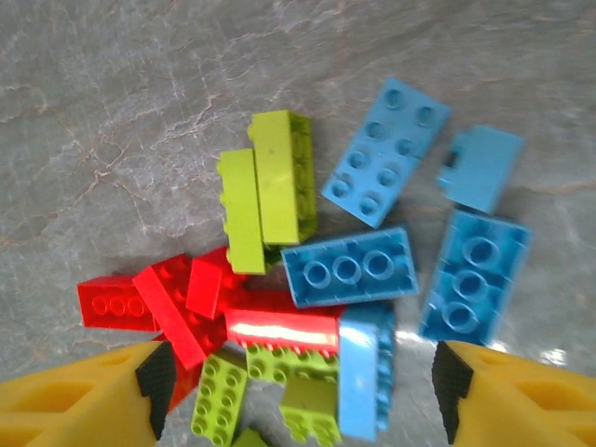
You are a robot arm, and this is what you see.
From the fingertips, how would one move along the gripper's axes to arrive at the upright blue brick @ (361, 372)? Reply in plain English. 2.9 cm to the right, 7.2 cm down and 5.9 cm forward in the hand's frame.
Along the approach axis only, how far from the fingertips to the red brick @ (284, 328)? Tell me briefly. About 7.7 cm, forward only.
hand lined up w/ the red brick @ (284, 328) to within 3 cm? No
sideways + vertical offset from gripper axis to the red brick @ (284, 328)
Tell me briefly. It's 0.9 cm to the left and 6.0 cm down.
